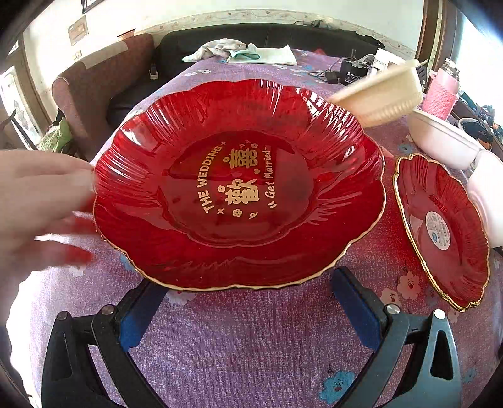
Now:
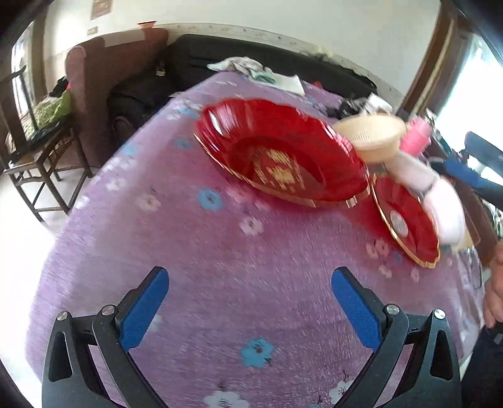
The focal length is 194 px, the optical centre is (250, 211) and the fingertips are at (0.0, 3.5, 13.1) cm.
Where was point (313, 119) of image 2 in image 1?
[290, 87]
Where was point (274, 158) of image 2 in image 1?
[234, 163]
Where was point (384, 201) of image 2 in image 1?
[418, 196]
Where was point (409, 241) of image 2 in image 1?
[451, 256]
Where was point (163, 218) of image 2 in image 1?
[89, 285]
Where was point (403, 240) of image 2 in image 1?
[440, 261]
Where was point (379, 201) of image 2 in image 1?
[407, 202]
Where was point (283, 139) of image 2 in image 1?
[251, 128]
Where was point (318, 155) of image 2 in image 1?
[304, 141]
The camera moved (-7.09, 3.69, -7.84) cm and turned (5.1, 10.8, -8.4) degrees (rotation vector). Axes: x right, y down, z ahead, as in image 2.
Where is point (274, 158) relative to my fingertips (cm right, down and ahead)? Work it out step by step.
In image 1: (234, 163)
Lens distortion: small
Corrected for the turn = (234, 163) rotated by (-5.1, -10.8, 8.4) degrees = (203, 175)
Parallax in x = 203 - 274 = -71 px
Pixels from centre = 203 - 250 = -47 px
Depth = (focal length · move right - pixels from centre · move ahead) / parallax = (194 · (-7.09) - (-47) · (-7.84)) / (-71) = (-1375.46 - 368.48) / (-71) = -1743.94 / (-71) = 24.6 cm
Right of the camera ≈ 3.2 cm
Down from the camera ≈ -7.0 cm
From the fingertips = (right, down, depth) - fingertips = (3.2, -7.0, 24.6) - (0.0, 3.5, 13.1) = (3.2, -10.5, 11.5) cm
Would the fingertips close on that exact spot? no
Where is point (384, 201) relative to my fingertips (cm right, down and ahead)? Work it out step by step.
In image 1: (418, 196)
Lens distortion: too large to triangulate
Depth by eye ≈ 24.9 cm
Right of the camera ≈ 21.0 cm
Down from the camera ≈ -1.4 cm
From the fingertips = (right, down, depth) - fingertips = (21.0, -1.4, 24.9) - (0.0, 3.5, 13.1) = (21.0, -4.9, 11.8) cm
Would the fingertips close on that exact spot? no
